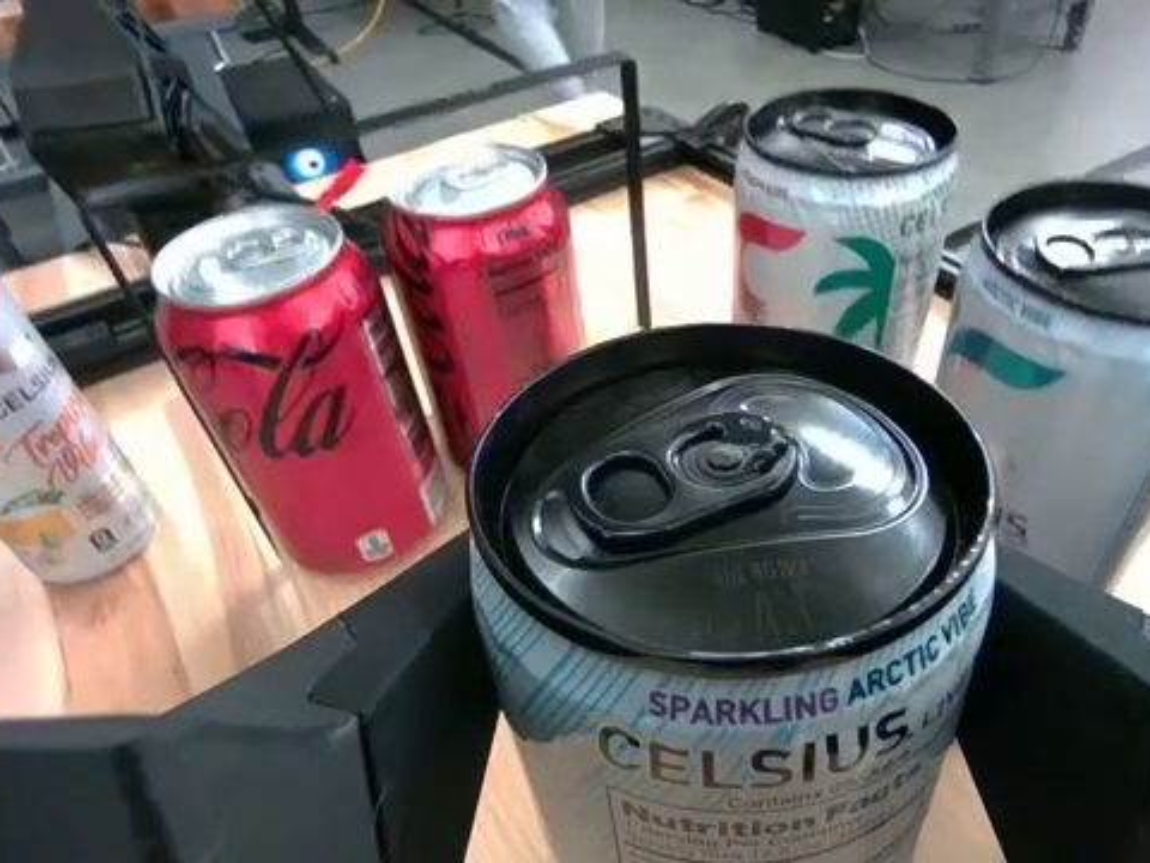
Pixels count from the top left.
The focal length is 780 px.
> Suppose the lens is sharp at the distance of the tall can @ <729, 483>. Is the red cola can @ <276, 336> blurry from being in front of the focus or behind the focus?
behind the focus
> If you trim the photo inward from its left edge, which gets cut off first, the tall can @ <729, 483> or the red cola can @ <276, 336>?
the red cola can
> Pulled directly away from the camera, would the red cola can @ <276, 336> lead the way ahead of the tall can @ <729, 483>?
yes
> If the red cola can @ <276, 336> started tipping sideways toward the tall can @ <729, 483>, which side of the red cola can @ <276, 336>, left or right as the camera sees it, would need a brace?
right
